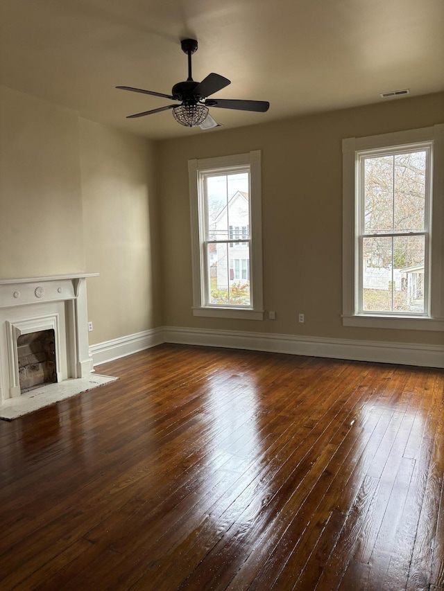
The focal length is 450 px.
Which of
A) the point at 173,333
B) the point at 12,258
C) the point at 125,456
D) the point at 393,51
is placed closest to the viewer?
the point at 125,456

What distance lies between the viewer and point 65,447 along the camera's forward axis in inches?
127

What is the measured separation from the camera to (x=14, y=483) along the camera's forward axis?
107 inches

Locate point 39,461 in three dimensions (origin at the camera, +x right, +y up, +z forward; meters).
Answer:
(-1.21, -1.10, 3.01)

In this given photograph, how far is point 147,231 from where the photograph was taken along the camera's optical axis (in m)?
6.48

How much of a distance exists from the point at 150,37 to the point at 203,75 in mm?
871

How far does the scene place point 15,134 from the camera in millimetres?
4352

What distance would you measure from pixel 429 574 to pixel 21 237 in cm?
419

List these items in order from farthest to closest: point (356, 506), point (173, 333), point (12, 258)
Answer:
point (173, 333) > point (12, 258) > point (356, 506)

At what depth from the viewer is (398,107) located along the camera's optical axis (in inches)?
197

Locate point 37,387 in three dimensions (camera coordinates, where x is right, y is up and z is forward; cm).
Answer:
(-188, -94, 461)

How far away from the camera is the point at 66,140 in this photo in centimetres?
493

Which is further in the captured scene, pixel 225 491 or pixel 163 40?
pixel 163 40

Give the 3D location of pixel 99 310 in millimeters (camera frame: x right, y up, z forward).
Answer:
(-1519, -189, 5613)

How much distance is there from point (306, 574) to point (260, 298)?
427 centimetres

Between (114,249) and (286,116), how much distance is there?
2.72m

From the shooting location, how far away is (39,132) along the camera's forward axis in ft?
15.1

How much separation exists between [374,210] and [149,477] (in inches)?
156

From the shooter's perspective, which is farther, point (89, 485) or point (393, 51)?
point (393, 51)

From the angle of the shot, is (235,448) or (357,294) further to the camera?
(357,294)

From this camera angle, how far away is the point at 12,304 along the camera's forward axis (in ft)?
13.8

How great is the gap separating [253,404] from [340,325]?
6.66 feet

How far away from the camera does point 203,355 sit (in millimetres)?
5941
